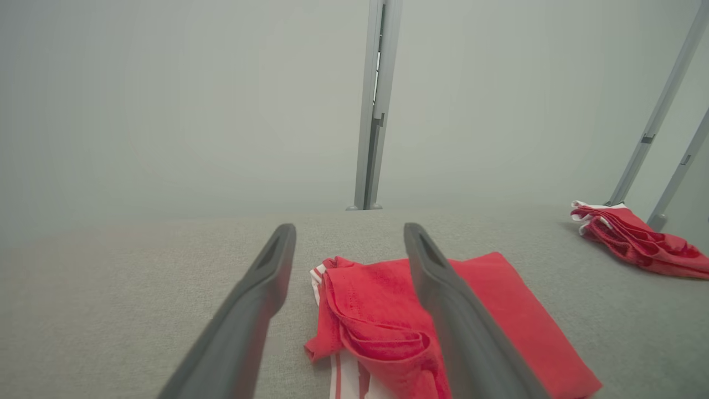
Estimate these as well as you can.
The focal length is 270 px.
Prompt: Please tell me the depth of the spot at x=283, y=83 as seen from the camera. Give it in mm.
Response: 610

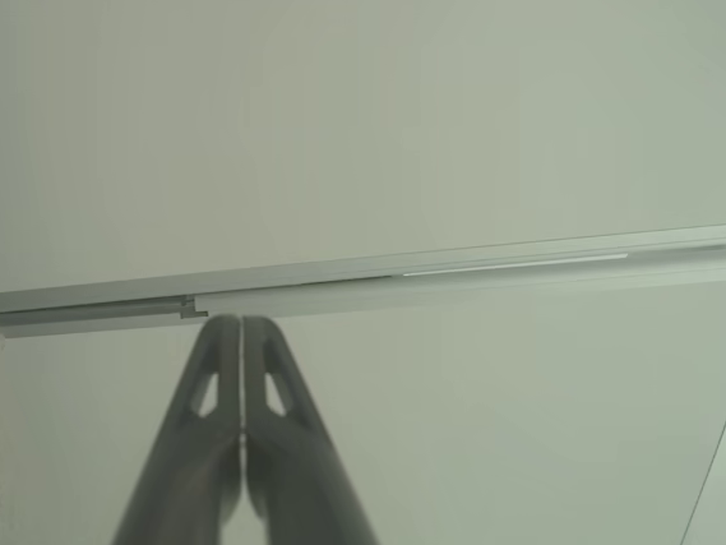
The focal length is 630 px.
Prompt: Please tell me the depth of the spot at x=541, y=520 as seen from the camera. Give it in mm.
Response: 1025

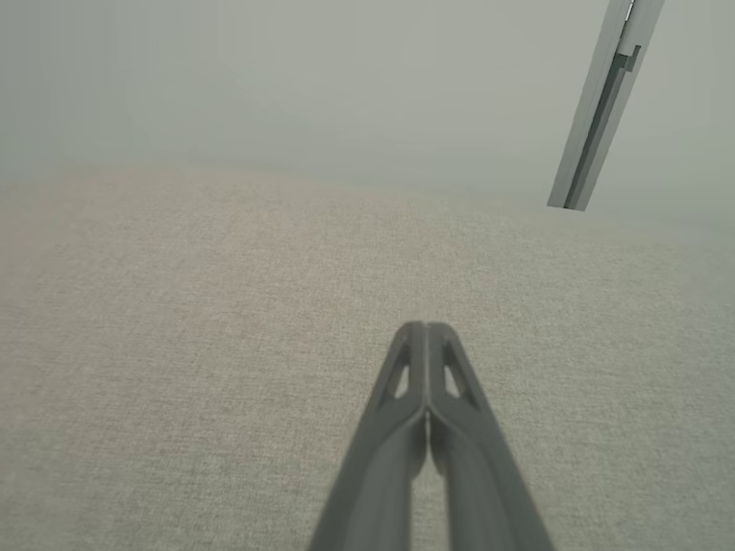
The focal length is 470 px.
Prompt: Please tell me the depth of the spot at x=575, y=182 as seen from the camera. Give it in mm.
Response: 731

